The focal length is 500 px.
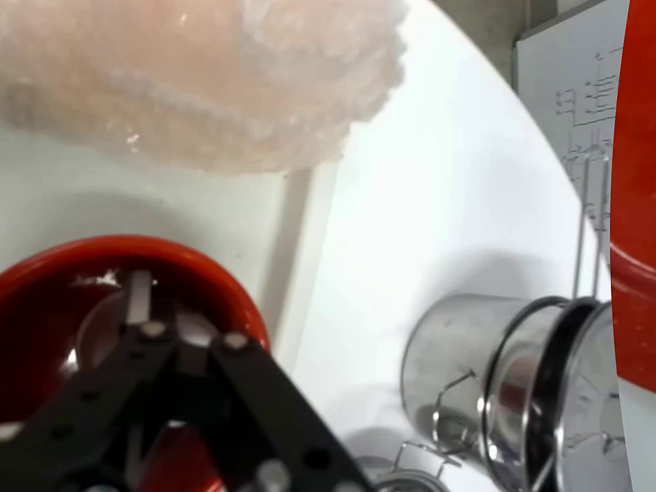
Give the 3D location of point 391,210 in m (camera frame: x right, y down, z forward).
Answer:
(0.031, -0.017, 0.245)

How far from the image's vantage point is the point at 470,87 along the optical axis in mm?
250

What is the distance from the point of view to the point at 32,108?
214 mm

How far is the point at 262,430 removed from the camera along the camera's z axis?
0.09 m

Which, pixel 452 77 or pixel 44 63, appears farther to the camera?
pixel 452 77

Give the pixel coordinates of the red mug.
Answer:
(98, 249)

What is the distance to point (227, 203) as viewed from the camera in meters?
0.23

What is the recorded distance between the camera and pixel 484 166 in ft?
0.83

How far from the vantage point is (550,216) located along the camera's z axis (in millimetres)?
258

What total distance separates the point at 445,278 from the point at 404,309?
0.03 meters

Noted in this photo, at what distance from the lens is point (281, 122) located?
0.768 ft

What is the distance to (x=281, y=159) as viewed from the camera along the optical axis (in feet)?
0.78

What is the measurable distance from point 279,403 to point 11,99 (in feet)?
0.62

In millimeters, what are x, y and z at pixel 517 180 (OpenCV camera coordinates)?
(97, -34, 255)

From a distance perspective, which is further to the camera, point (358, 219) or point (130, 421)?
point (358, 219)

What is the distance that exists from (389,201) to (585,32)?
997 millimetres

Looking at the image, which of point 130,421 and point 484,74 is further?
point 484,74

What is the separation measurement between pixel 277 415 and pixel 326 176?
0.16m
